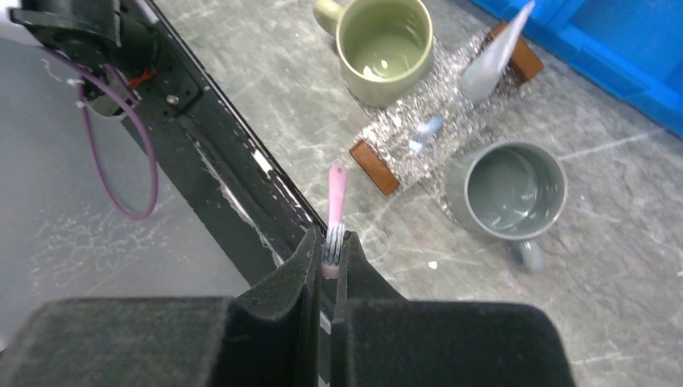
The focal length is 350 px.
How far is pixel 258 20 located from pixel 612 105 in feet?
1.394

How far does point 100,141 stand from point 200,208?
17.3 cm

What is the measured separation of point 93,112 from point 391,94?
1.327ft

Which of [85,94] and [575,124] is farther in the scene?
[85,94]

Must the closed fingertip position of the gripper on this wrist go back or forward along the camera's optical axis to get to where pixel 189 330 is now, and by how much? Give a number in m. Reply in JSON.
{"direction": "back", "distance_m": 0.118}

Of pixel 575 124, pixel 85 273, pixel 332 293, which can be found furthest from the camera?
pixel 85 273

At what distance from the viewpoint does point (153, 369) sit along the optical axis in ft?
0.096

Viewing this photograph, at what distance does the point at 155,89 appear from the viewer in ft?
1.467

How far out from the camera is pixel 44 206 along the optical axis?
486mm

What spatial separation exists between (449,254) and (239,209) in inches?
10.37

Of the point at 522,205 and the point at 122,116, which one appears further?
the point at 122,116

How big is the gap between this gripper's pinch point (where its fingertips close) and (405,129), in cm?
22.3

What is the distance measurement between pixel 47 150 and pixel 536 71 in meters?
0.619

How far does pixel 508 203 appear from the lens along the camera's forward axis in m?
0.399

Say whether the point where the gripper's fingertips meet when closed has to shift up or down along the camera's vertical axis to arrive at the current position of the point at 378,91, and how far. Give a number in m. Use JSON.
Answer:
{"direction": "up", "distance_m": 0.120}

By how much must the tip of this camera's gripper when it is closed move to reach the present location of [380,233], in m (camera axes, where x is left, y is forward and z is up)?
(-0.045, 0.273, -0.031)

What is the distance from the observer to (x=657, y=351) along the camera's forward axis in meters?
0.382

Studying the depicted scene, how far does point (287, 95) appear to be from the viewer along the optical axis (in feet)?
1.425

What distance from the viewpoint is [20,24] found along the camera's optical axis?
0.308 meters

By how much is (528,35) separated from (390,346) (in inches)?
16.99

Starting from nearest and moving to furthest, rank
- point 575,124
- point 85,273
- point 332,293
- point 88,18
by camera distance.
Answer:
point 332,293, point 88,18, point 575,124, point 85,273

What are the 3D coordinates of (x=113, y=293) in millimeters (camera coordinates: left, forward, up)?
(322, 474, -140)

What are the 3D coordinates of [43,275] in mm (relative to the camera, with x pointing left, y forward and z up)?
(432, 490, -118)

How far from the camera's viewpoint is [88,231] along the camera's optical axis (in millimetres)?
477

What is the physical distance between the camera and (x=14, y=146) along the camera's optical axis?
0.490 meters

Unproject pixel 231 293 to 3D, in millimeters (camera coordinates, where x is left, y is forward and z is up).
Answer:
(150, 449, -130)

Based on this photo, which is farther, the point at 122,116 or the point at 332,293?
the point at 122,116
